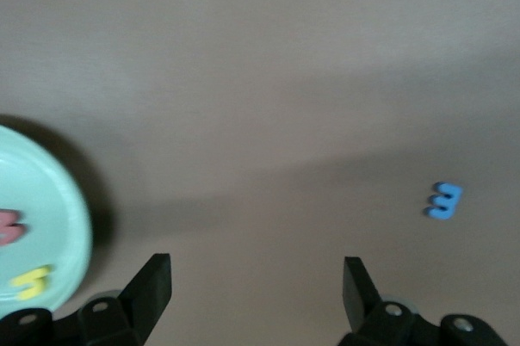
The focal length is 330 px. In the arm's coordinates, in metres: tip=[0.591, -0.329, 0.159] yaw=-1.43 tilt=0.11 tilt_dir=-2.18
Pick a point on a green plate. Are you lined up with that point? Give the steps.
Green plate: pixel (45, 262)
Going straight down, the gripper lands at: (253, 186)
Error right in the picture ≈ -0.201 m
Error up in the picture ≈ -0.066 m
Picture right, in the arm's axes = (cos(yaw), sin(yaw)) = (cos(-1.43), sin(-1.43)) = (0.140, -0.990)
Picture up, in the arm's axes = (-sin(yaw), cos(yaw)) = (0.990, 0.140)
Move = error right × picture right + error up × picture up = -0.201 × (0.140, -0.990) + (-0.066) × (0.990, 0.140) = (-0.093, 0.190) m
New position = tip + move = (0.591, -0.329) + (-0.093, 0.190) = (0.498, -0.139) m
Distance to move = √((-0.093)² + 0.190²) = 0.212 m
Lined up (within 0.02 m)? 0.212 ≥ 0.02, so no
